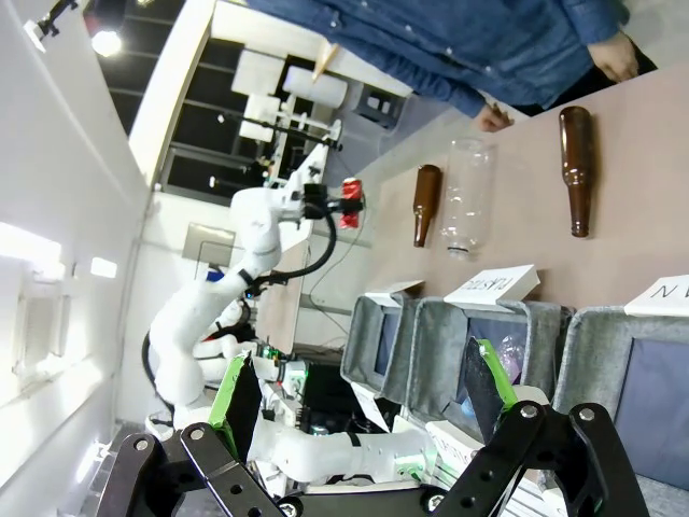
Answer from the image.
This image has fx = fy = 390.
The camera sees pixel 310,470 at a depth of 28.5 inches.
In camera coordinates, pixel 435,404 has a depth of 26.9 inches.
Looking at pixel 401,367 and pixel 491,69, what sits nearer the lens is pixel 491,69.
As far as I can tell, pixel 361,470 is 31.0 inches from the camera.
The distance from pixel 310,470 to pixel 361,470 is 5.1 inches.
The Euclidean distance from pixel 435,404 to pixel 491,69 measures 24.0 inches.
The camera sees pixel 361,340 at a depth of 37.4 inches.
Pixel 361,340 lies at a distance from pixel 473,59 of about 26.5 inches.
